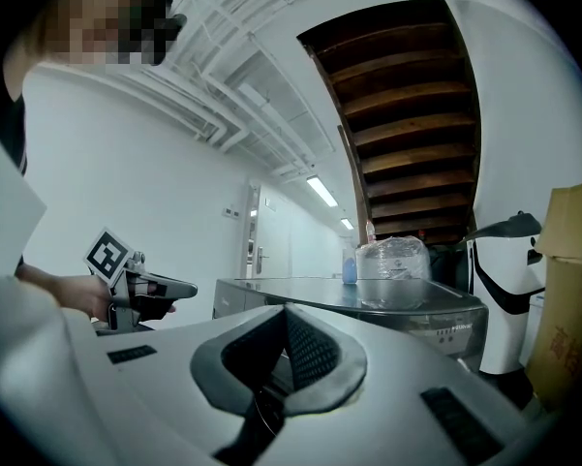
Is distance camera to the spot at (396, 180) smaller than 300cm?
Yes
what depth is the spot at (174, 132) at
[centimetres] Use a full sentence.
From the viewpoint of this photo, the spot at (174, 132) is 106.9cm away.
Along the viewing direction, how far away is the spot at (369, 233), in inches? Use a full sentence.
The distance between the lens and the spot at (369, 233) is 44.8in.
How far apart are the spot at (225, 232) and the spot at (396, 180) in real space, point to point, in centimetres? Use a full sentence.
The segment joining the spot at (225, 232) and the spot at (396, 180) has a length of 187.7cm.
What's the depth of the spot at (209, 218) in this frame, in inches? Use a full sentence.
In camera coordinates, the spot at (209, 218) has a depth of 54.7in.
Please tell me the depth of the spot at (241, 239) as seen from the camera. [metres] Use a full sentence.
Relative to the camera, the spot at (241, 239) sits at a depth of 1.695m.
